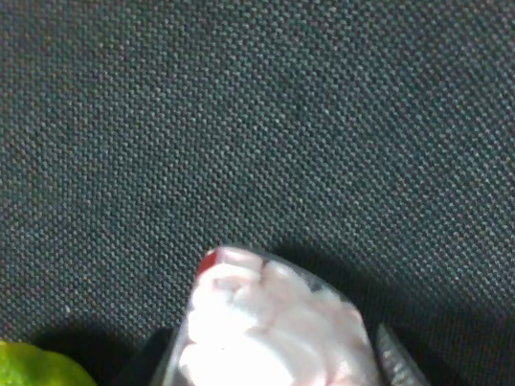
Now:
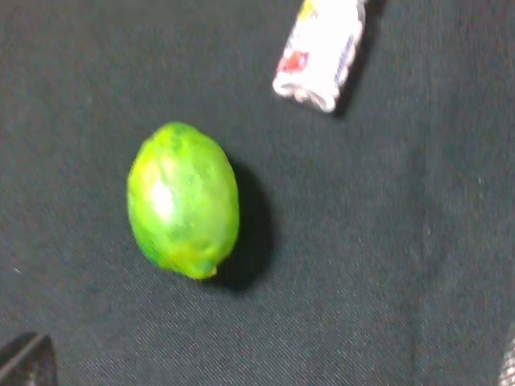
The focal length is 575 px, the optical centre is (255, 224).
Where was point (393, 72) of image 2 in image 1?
[503, 176]
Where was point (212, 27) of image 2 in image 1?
[62, 40]
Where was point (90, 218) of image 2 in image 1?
out of view
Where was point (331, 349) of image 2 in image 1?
out of view
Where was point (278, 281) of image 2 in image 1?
out of view
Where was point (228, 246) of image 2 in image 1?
out of view
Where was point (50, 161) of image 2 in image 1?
out of view
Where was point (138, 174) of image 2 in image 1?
out of view
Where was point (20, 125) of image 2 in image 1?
out of view
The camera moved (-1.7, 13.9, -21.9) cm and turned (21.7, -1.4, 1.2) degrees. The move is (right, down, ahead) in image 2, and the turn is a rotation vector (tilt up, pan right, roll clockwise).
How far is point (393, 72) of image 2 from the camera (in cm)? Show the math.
In image 1: (503, 176)
Lens distortion: small
With the camera's turn undone = (503, 176) rotated by (-21.7, 1.4, -1.2) degrees = (532, 394)
Shift in y = 394 − 72 = 322 px
Pixels from centre = 394 − 224 = 170 px
Depth = (focal length × move down − pixels from centre × move ahead) / shift = (575 × 13.9 − 170 × (-21.9)) / 322 = (7992.5 − (-3723)) / 322 = 11715.5 / 322 = 36.4 cm
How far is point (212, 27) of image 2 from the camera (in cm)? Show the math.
In image 1: (62, 40)
Lens distortion: small
With the camera's turn undone = (62, 40) rotated by (-21.7, 1.4, -1.2) degrees = (84, 268)
Shift in y = 268 − 27 = 241 px
Pixels from centre = 268 − 224 = 44 px
Depth = (focal length × move down − pixels from centre × move ahead) / shift = (575 × 13.9 − 44 × (-21.9)) / 241 = (7992.5 − (-963.6)) / 241 = 8956.1 / 241 = 37.2 cm
